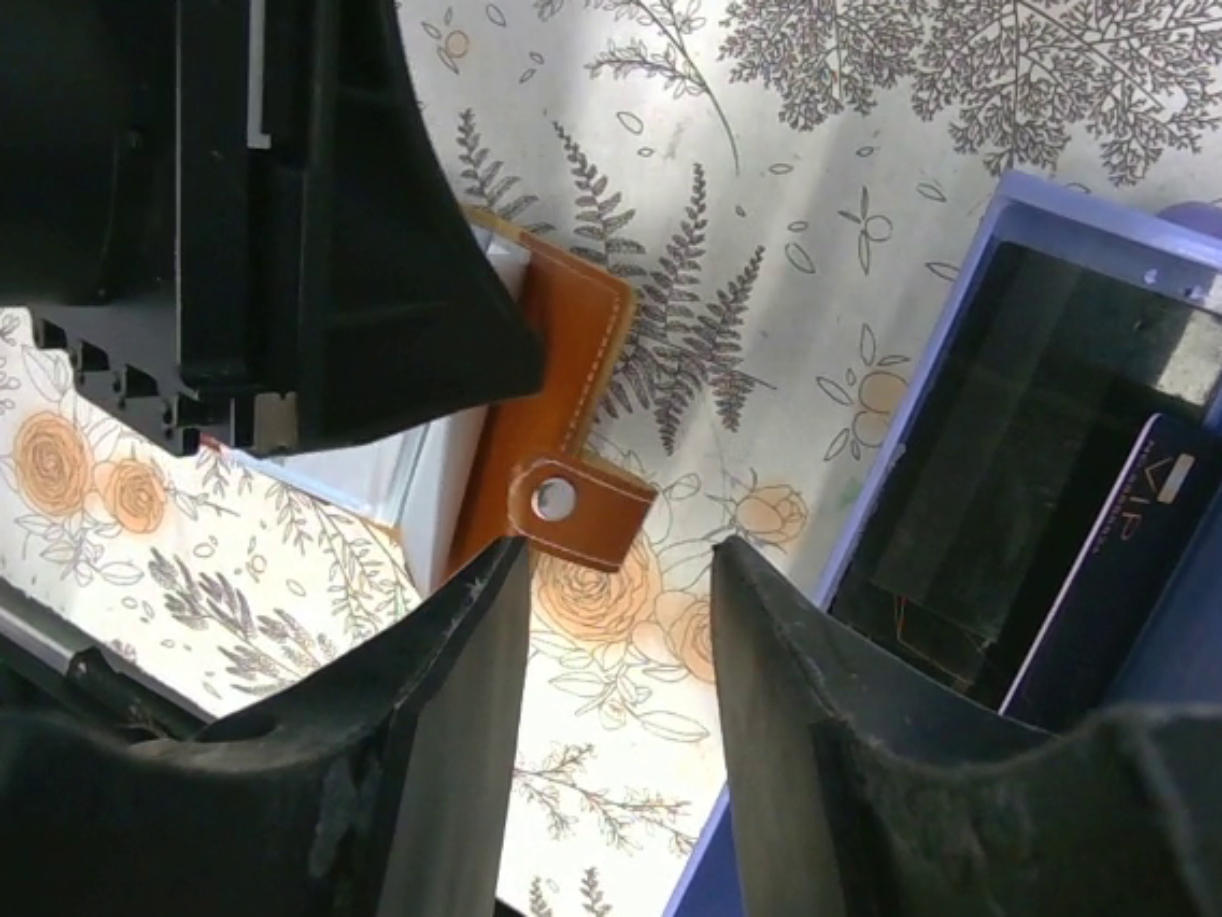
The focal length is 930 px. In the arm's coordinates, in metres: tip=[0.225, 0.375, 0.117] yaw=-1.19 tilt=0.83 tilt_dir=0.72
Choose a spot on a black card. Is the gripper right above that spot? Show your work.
Black card: at (1160, 496)
Spot straight below the gripper: (763, 471)
Error right in the picture ≈ 0.091 m
Error up in the picture ≈ 0.001 m
Picture right, in the arm's axes = (cos(yaw), sin(yaw)) = (cos(-1.19), sin(-1.19)) = (0.372, -0.928)
Picture up, in the arm's axes = (-sin(yaw), cos(yaw)) = (0.928, 0.372)
Move = error right * picture right + error up * picture up = 0.091 * (0.372, -0.928) + 0.001 * (0.928, 0.372) = (0.035, -0.084) m
Target = tip + move = (0.225, 0.375) + (0.035, -0.084) = (0.260, 0.291) m
Distance to move = sqrt(0.035^2 + (-0.084)^2) = 0.091 m
Lined up (within 0.02 m)? 0.091 >= 0.02, so no
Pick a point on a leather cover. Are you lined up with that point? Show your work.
Leather cover: at (577, 302)
Spot straight below the gripper: (763, 471)
Error right in the picture ≈ -0.035 m
Error up in the picture ≈ 0.044 m
Picture right, in the arm's axes = (cos(yaw), sin(yaw)) = (cos(-1.19), sin(-1.19)) = (0.372, -0.928)
Picture up, in the arm's axes = (-sin(yaw), cos(yaw)) = (0.928, 0.372)
Move = error right * picture right + error up * picture up = -0.035 * (0.372, -0.928) + 0.044 * (0.928, 0.372) = (0.028, 0.049) m
Target = tip + move = (0.225, 0.375) + (0.028, 0.049) = (0.253, 0.424) m
Distance to move = sqrt(0.028^2 + 0.049^2) = 0.056 m
Lined up (within 0.02 m)? 0.056 >= 0.02, so no
